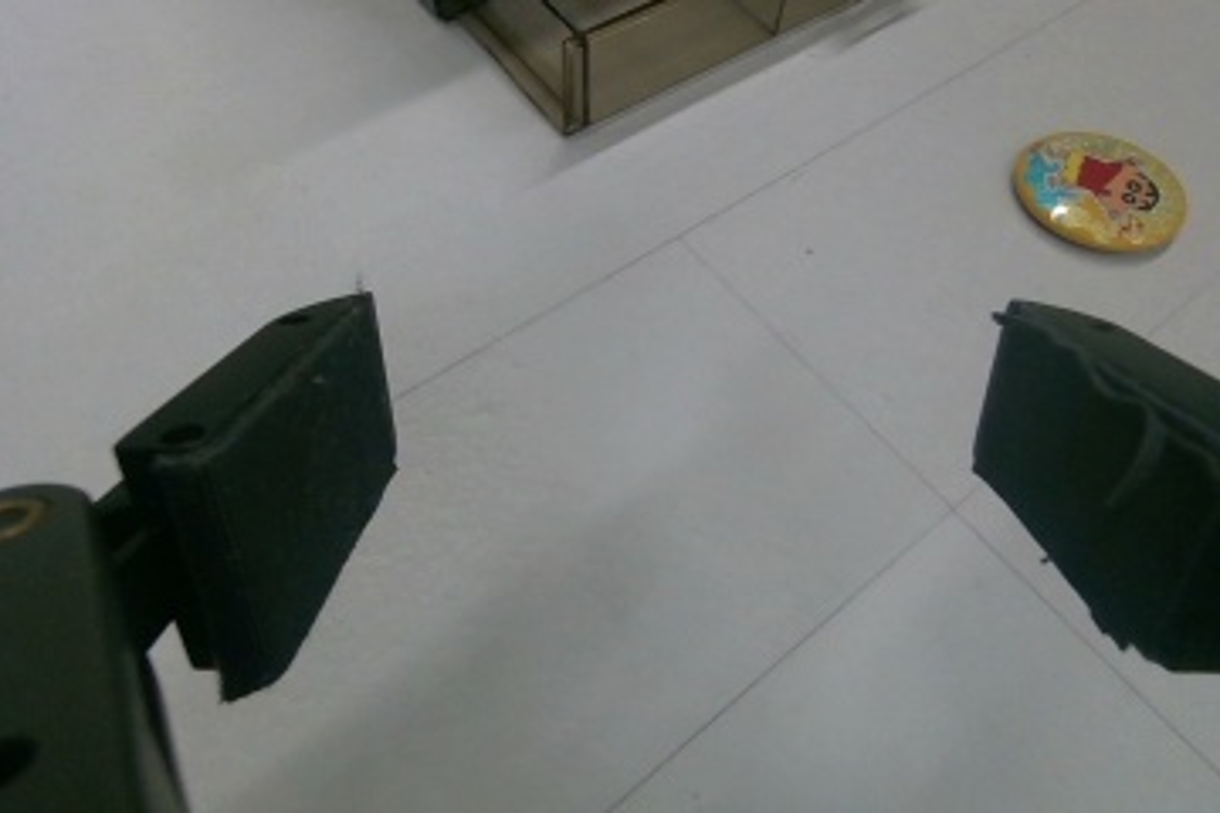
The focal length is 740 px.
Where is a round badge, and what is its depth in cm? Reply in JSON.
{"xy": [1099, 191], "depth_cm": 19.3}
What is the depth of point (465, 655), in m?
0.136
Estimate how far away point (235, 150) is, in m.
0.197
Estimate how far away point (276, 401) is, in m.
0.073
